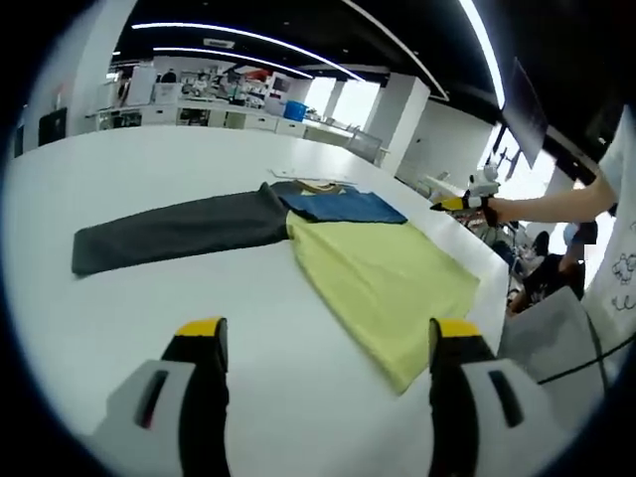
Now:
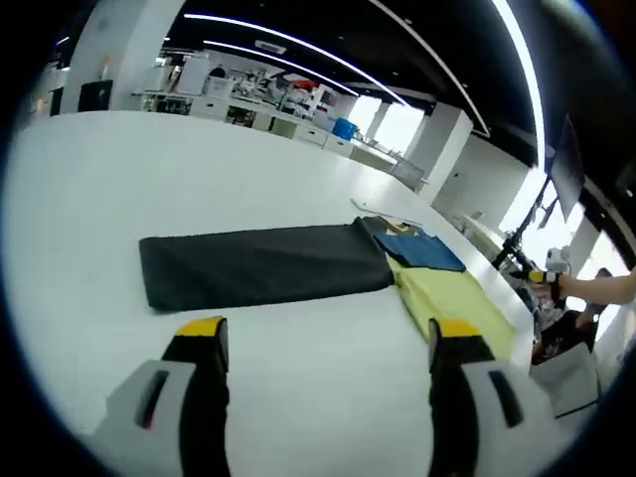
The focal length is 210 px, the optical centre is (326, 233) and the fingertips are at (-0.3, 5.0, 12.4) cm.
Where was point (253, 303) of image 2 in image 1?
[143, 262]
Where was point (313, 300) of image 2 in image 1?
[193, 257]
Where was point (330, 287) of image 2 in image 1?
[211, 245]
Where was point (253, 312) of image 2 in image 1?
[140, 269]
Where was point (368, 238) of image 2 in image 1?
[271, 200]
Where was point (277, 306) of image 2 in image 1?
[161, 264]
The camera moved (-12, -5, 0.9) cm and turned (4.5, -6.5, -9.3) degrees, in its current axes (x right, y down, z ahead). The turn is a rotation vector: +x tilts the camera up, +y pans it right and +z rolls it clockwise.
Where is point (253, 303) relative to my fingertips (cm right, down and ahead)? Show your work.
Match in image 1: (143, 262)
Lens distortion: too large to triangulate
Depth by eye ≈ 17.4 cm
Right of the camera ≈ -6.5 cm
Down from the camera ≈ 6.4 cm
Offset = (right, down, depth) − fingertips = (-6.5, 6.4, 17.4) − (-0.3, 5.0, 12.4) = (-6.2, 1.4, 5.0) cm
Between the fingers? no
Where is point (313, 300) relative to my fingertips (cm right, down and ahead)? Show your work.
Match in image 1: (193, 257)
Lens distortion: too large to triangulate
Depth by eye ≈ 20.9 cm
Right of the camera ≈ -1.3 cm
Down from the camera ≈ 7.0 cm
Offset = (right, down, depth) − fingertips = (-1.3, 7.0, 20.9) − (-0.3, 5.0, 12.4) = (-1.0, 2.0, 8.5) cm
Between the fingers? no
